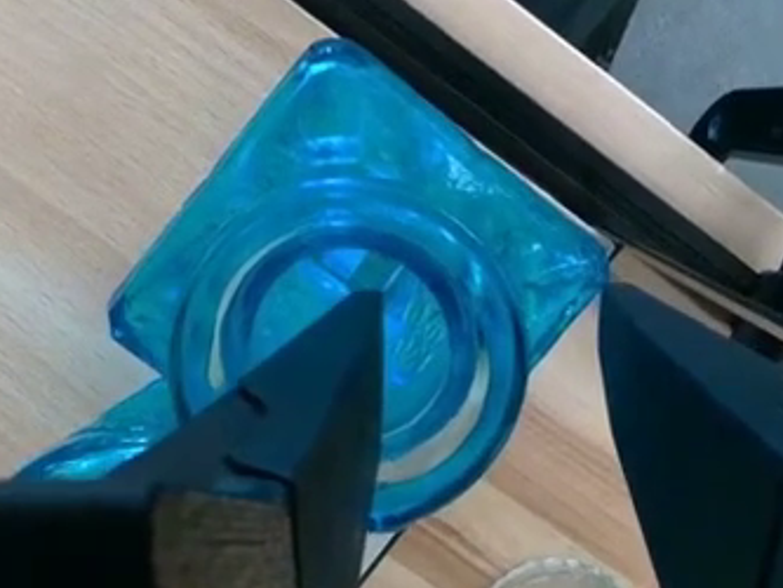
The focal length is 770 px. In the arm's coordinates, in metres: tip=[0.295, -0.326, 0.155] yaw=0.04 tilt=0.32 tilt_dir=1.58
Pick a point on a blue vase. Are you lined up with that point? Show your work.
Blue vase: pixel (262, 262)
Where the gripper would land: (496, 319)
Error right in the image ~ -0.034 m
Error up in the image ~ 0.008 m
Image right, in the arm's axes = (cos(yaw), sin(yaw)) = (cos(0.04), sin(0.04)) = (0.999, 0.040)
Image up, in the arm's axes = (-sin(yaw), cos(yaw)) = (-0.040, 0.999)
Move = error right * image right + error up * image up = -0.034 * (0.999, 0.040) + 0.008 * (-0.040, 0.999) = (-0.034, 0.007) m
Goal = tip + move = (0.295, -0.326) + (-0.034, 0.007) = (0.261, -0.319) m
Length of the move = sqrt((-0.034)**2 + 0.007**2) = 0.035 m
Lined up (within 0.02 m)? 0.035 >= 0.02, so no
